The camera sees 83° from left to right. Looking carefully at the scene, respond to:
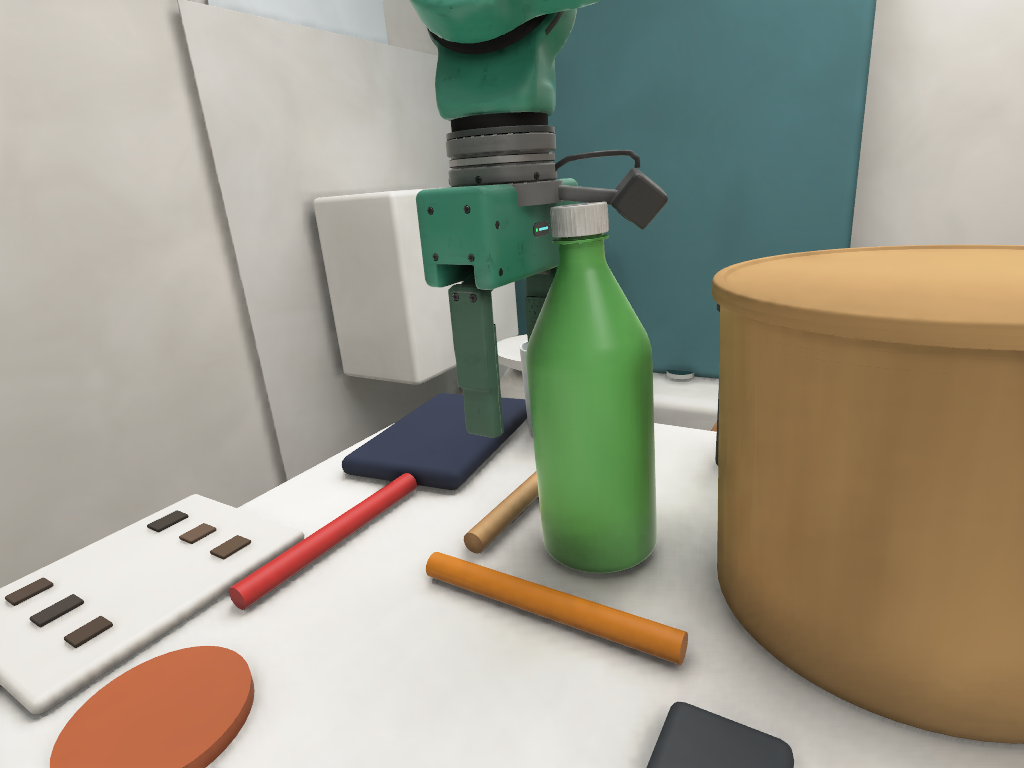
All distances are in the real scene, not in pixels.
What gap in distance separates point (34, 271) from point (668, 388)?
2.139m

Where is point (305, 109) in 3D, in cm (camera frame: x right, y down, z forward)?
(-71.0, -94.4, 199.3)

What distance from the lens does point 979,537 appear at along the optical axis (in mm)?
211

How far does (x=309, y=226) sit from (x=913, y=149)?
7.382 feet

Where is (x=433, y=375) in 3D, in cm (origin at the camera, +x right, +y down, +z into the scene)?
(-28.2, -3.1, 208.3)

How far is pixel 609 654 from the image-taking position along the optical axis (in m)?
0.300

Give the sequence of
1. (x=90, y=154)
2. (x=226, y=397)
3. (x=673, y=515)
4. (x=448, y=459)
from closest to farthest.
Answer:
(x=673, y=515) → (x=448, y=459) → (x=90, y=154) → (x=226, y=397)

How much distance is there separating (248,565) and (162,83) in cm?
178.2

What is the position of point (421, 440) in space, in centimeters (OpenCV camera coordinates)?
(-8.4, 5.2, 53.6)

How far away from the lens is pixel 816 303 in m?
0.236

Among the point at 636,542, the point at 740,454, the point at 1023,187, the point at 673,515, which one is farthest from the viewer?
the point at 1023,187

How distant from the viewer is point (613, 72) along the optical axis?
2.335 meters

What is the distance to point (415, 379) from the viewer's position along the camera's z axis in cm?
201.7

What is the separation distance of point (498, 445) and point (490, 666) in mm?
257

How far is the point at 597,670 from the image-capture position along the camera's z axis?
0.955 ft

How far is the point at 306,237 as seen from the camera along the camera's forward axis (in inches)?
80.75

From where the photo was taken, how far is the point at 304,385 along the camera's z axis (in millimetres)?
2110

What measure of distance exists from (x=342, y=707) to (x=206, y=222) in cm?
185.3

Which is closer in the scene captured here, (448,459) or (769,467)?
(769,467)

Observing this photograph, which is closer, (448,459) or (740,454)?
(740,454)

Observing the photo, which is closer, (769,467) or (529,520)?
(769,467)

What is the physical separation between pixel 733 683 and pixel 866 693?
0.055m

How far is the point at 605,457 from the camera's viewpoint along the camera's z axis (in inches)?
13.06
